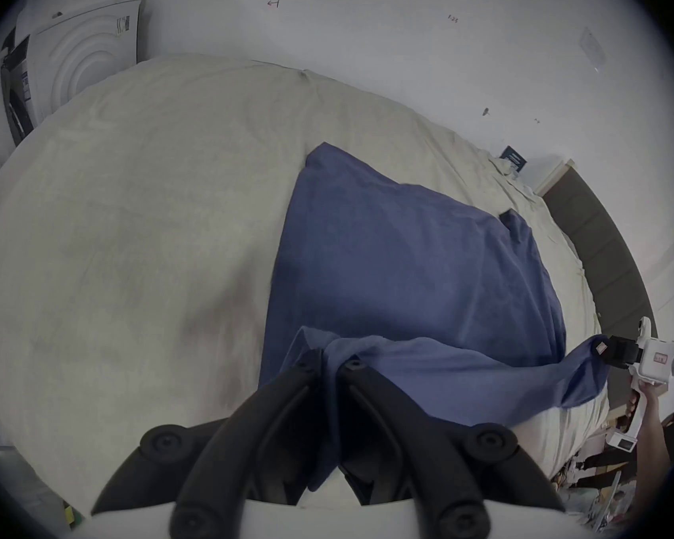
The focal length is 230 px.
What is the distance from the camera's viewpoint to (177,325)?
140 mm

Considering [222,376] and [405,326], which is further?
[405,326]

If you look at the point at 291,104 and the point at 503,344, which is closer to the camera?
the point at 503,344

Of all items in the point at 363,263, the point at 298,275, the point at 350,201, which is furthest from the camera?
the point at 350,201

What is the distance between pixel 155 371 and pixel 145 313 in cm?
4.6

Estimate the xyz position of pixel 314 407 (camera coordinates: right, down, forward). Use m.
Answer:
(-0.009, 0.056, 0.081)

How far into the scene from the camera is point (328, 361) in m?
0.098

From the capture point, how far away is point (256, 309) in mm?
169

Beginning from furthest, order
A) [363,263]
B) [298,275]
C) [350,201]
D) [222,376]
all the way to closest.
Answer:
1. [350,201]
2. [363,263]
3. [298,275]
4. [222,376]

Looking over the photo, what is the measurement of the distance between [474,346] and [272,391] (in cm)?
23.9

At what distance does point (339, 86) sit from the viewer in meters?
0.578

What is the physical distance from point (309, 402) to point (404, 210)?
0.261 meters

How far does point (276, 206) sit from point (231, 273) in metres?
0.088

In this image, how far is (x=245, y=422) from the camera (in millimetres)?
55

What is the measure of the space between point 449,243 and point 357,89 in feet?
2.295

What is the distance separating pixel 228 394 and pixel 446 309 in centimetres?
21.7

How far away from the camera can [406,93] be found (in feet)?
2.314

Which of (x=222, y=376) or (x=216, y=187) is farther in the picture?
(x=216, y=187)

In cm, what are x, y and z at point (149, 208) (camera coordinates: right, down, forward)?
(-19.0, -6.1, 17.1)

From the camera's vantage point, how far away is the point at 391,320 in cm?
19.9

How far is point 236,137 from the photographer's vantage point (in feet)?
0.858

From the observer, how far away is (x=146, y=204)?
0.171m

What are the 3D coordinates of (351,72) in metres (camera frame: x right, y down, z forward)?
(0.066, -0.765, 0.657)
